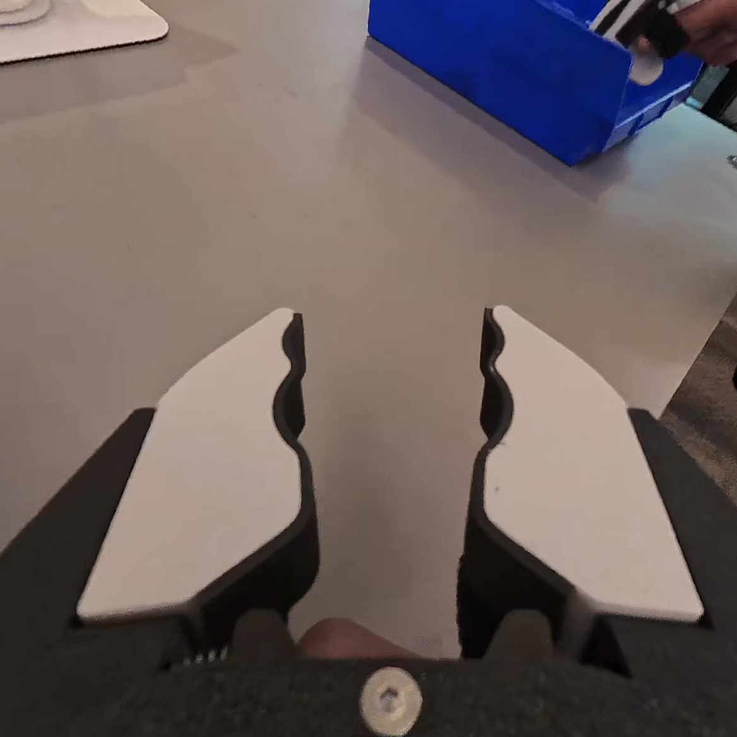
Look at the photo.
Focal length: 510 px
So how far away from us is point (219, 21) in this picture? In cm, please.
47.4 centimetres
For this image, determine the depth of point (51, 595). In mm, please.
66 millimetres
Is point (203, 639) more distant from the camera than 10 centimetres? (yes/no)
no
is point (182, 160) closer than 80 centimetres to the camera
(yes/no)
yes
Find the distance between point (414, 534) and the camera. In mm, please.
227 millimetres
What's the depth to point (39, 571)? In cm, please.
6.8 centimetres
